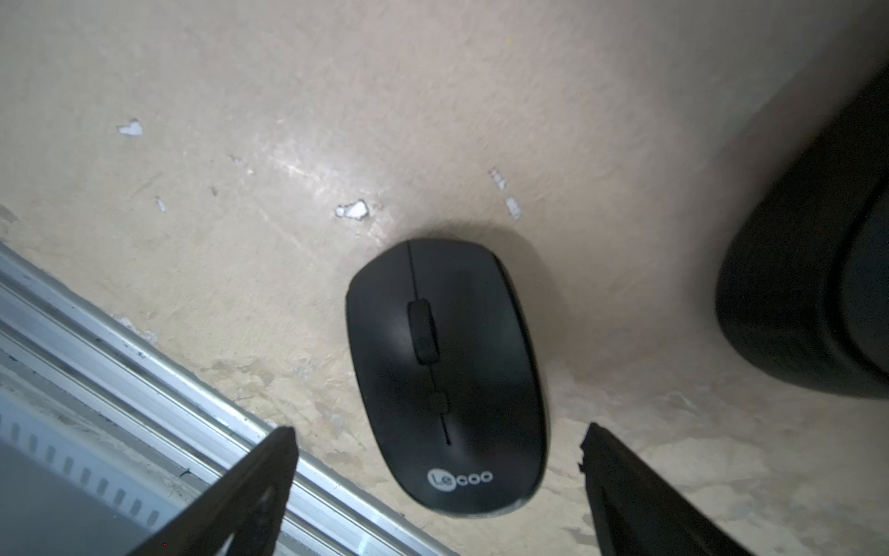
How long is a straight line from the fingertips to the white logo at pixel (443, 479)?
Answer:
0.011 metres.
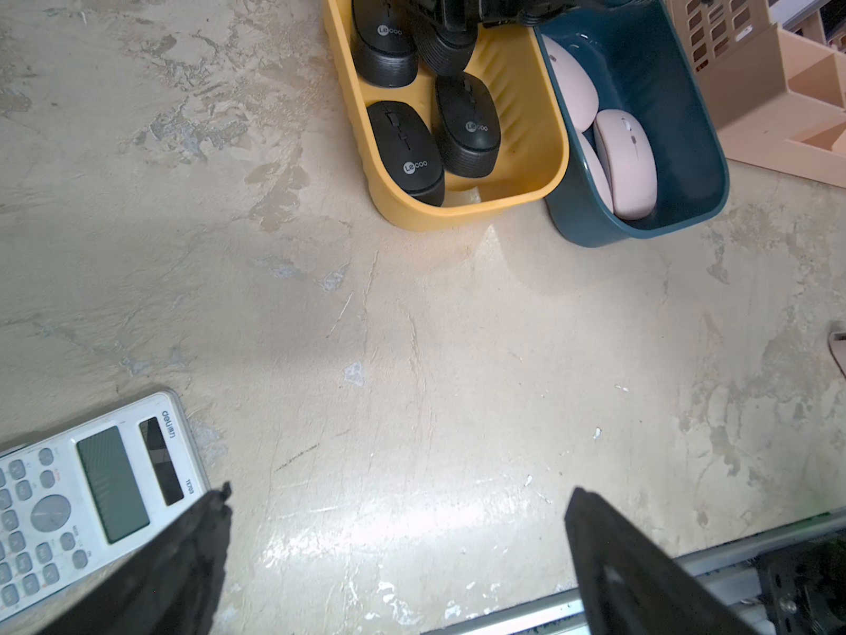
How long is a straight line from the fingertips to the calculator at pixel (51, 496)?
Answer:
0.232 metres.
